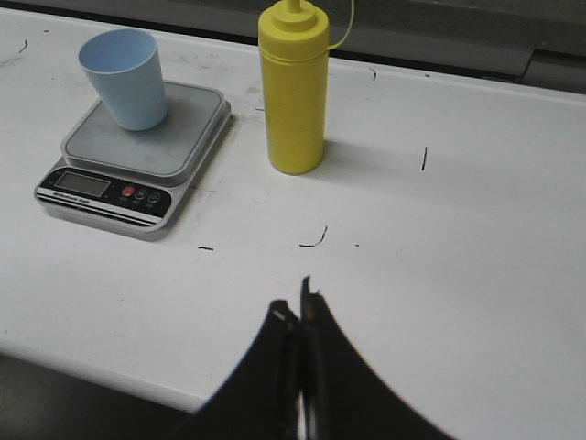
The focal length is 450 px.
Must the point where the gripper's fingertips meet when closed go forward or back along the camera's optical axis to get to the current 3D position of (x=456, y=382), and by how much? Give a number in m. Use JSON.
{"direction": "forward", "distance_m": 0.241}

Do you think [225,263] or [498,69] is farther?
[498,69]

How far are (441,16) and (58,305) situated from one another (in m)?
0.520

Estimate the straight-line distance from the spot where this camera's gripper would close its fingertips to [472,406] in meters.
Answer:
0.292

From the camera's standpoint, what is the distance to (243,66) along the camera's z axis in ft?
2.053

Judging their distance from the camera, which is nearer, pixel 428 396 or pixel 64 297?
pixel 428 396

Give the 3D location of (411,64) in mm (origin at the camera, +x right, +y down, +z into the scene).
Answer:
(166, -198, 620)

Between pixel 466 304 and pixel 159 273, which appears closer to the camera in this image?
pixel 466 304

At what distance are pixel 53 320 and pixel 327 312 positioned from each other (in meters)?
0.373

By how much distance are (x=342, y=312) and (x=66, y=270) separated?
0.860 ft

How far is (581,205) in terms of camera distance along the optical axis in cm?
46.5

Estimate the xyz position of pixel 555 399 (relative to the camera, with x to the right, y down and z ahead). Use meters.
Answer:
(0.203, 0.145, 0.348)

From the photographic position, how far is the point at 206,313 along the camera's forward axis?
401 mm

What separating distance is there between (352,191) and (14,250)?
345 millimetres

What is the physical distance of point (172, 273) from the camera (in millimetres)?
426

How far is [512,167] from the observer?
1.641ft

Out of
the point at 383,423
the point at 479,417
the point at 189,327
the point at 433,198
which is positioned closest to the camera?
the point at 383,423

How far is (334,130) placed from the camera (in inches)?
21.44

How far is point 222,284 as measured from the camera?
0.418 meters

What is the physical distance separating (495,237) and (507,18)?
26.5 cm

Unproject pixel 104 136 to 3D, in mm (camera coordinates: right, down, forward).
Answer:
(-200, -79, 490)

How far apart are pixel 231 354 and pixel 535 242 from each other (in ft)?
1.001

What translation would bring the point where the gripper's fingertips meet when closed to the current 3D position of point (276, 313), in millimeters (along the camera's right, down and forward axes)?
(-6, -8, -14)

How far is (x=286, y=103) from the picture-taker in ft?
1.394

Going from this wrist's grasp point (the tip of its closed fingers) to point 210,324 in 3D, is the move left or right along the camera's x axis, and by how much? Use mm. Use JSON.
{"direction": "left", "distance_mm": 73}

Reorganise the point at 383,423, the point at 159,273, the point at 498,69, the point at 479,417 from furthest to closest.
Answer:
the point at 498,69 > the point at 159,273 > the point at 479,417 > the point at 383,423

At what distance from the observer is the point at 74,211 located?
45.3 cm
